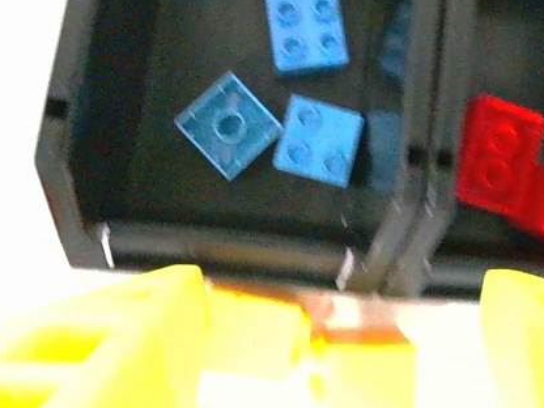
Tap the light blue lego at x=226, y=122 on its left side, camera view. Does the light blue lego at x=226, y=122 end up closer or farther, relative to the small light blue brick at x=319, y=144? closer
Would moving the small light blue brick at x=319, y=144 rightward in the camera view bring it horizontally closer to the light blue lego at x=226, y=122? no
